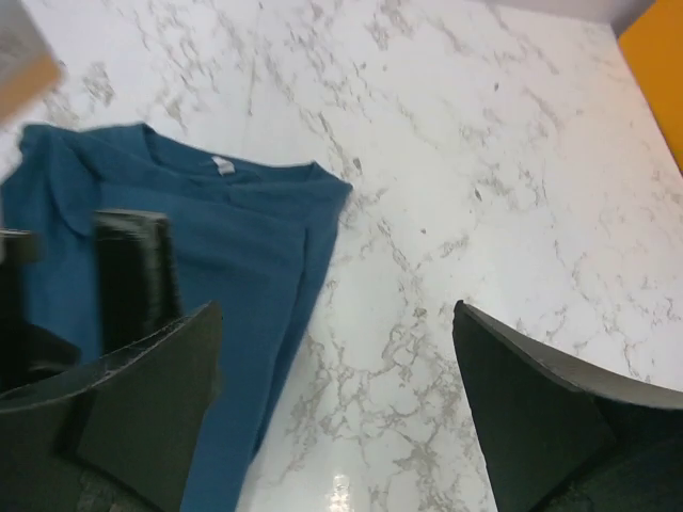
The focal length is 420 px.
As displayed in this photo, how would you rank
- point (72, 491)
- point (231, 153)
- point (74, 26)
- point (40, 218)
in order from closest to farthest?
point (72, 491), point (40, 218), point (231, 153), point (74, 26)

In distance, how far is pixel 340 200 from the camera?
36.7 cm

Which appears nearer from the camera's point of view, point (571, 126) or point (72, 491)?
point (72, 491)

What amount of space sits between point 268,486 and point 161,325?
0.668 feet

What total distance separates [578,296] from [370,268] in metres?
0.205

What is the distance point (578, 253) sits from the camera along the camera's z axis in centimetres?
41.8

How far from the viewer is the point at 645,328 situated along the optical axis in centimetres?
39.3

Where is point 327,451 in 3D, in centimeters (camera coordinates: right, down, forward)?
(-0.9, 14.0, 29.8)

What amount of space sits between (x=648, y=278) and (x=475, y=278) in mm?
193

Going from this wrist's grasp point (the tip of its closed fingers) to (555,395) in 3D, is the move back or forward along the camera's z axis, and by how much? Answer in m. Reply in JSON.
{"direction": "back", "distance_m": 0.069}

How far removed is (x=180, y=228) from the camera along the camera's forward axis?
32.0cm

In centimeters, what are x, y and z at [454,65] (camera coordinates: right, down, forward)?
(14.3, -23.9, 51.7)

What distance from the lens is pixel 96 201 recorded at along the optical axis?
12.77 inches

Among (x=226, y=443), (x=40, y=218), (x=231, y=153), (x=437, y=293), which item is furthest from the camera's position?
(x=231, y=153)

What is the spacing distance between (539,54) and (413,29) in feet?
0.583

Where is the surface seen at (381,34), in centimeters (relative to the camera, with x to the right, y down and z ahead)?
(5.3, -27.8, 51.9)

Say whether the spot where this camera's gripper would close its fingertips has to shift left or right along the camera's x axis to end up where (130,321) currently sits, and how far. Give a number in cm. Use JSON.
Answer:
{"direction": "left", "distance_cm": 6.2}

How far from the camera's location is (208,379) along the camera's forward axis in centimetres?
13.9

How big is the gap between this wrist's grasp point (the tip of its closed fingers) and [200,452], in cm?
16.8

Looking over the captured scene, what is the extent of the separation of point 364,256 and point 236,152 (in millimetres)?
159

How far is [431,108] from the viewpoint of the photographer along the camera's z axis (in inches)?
18.70

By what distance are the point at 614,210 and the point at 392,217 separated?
0.258m

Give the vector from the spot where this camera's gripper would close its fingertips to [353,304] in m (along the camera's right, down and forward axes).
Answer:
(0.014, 0.019, 0.202)

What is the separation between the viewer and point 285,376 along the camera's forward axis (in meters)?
0.305

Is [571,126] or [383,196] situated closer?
[383,196]

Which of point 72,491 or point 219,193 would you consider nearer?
point 72,491

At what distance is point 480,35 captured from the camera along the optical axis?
556mm
